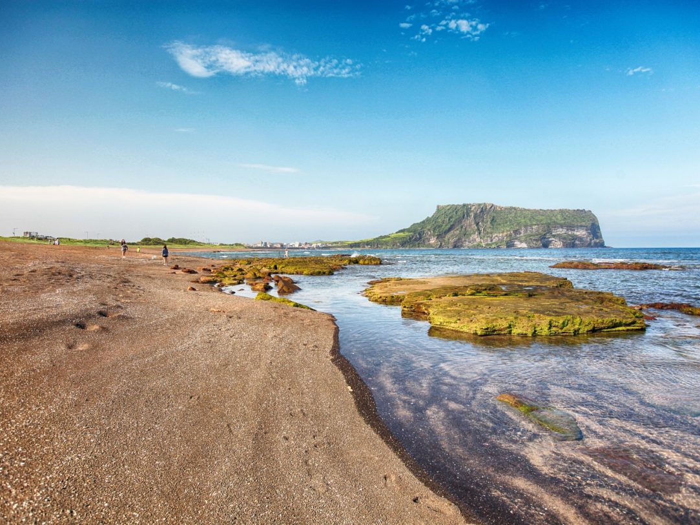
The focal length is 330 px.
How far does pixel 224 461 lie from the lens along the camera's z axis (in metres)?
4.77

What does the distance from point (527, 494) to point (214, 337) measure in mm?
8932

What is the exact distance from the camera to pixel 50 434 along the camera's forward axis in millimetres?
4774

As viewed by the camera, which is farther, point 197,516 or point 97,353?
point 97,353

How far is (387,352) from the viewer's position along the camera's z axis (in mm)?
11718

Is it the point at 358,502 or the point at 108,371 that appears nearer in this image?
the point at 358,502

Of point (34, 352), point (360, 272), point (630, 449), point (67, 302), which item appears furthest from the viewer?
point (360, 272)

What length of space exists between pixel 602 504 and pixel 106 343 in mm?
10656

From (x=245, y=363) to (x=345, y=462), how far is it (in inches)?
173

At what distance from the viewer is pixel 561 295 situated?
839 inches

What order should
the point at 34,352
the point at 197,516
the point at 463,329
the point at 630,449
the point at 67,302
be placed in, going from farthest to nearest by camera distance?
the point at 463,329
the point at 67,302
the point at 34,352
the point at 630,449
the point at 197,516

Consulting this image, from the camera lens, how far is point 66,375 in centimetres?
651

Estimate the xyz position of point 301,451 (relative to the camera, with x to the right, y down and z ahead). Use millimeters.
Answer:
(-776, 3019, 5265)

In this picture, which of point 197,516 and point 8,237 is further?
point 8,237

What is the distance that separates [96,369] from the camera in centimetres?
701

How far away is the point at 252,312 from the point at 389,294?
11499 mm

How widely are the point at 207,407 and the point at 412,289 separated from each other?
69.1ft

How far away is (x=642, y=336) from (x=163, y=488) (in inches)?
707

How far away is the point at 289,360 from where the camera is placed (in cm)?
945

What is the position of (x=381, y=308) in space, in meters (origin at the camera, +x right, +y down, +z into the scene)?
(1.96, 2.88, 20.57)

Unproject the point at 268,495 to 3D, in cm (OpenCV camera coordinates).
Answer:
(-105, 303, 428)

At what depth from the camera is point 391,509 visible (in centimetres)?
430

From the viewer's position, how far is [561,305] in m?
17.4
